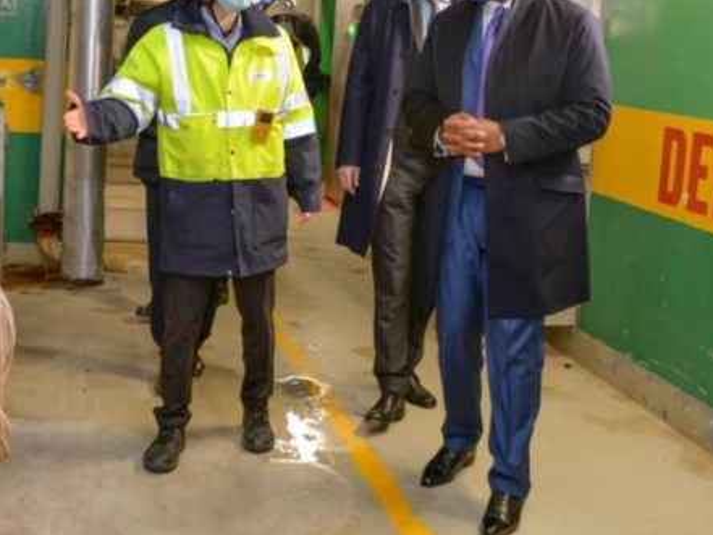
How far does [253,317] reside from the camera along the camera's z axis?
13.4ft

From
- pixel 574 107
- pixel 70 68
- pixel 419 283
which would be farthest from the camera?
pixel 70 68

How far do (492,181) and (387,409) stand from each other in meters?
1.40

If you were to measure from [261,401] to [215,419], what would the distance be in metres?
0.37

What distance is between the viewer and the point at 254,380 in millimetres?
4161

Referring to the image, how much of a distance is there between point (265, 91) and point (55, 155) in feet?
11.6

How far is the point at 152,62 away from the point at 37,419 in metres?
1.55

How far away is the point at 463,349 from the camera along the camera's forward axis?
3.75 meters

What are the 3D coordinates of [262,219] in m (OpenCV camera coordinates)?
(-0.33, -0.17, 3.91)

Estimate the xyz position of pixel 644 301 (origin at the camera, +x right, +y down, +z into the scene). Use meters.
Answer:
(1.30, 0.15, 5.08)

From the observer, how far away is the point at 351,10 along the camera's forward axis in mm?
9858

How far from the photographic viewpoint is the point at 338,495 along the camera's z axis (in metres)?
3.84

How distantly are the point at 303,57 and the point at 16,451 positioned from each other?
459 centimetres

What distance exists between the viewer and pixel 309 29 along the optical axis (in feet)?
25.3

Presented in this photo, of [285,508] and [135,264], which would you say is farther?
[135,264]

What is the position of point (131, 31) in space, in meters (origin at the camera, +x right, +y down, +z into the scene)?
(-1.05, -1.10, 5.12)

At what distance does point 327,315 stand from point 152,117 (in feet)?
8.86

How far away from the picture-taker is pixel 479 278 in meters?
3.64

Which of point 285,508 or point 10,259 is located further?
point 10,259

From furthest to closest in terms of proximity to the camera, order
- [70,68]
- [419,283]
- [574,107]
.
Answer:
[70,68]
[419,283]
[574,107]

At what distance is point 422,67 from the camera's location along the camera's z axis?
12.6 feet

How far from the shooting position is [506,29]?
3460mm
